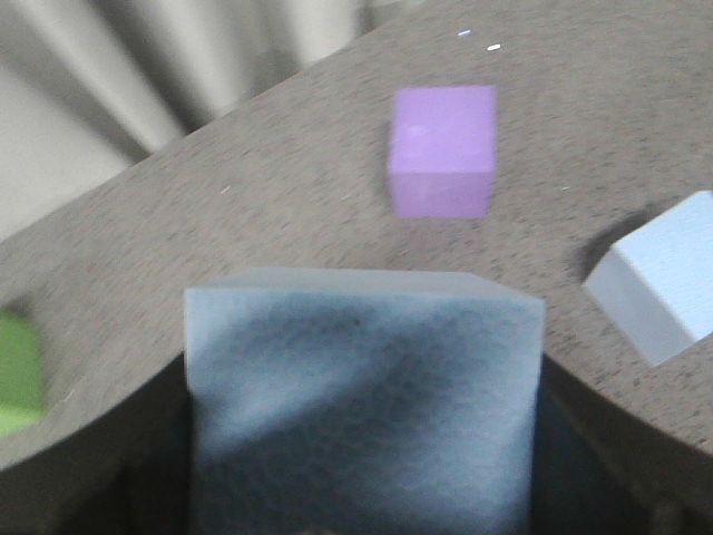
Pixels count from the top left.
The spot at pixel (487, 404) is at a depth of 89 mm.
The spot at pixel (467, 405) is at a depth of 88 mm.
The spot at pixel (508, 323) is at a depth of 89 mm.
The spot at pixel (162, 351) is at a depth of 351 mm.
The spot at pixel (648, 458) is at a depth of 71 mm.
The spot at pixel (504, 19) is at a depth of 429 mm.
